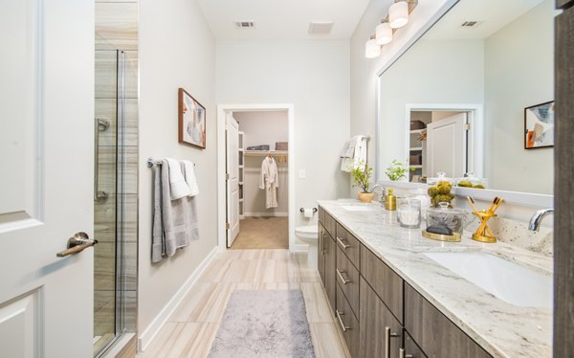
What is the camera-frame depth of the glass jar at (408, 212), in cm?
127.6
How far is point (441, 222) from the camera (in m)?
1.10
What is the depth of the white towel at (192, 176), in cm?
183.8
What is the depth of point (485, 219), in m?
1.01
